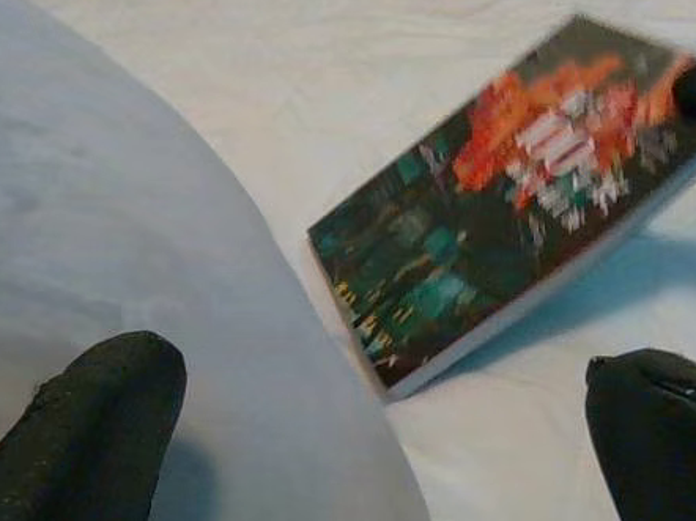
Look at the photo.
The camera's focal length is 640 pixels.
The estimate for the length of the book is 20.6 cm.
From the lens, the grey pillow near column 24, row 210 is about 15.4 cm away.
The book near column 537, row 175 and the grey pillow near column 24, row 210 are 24.4 cm apart.
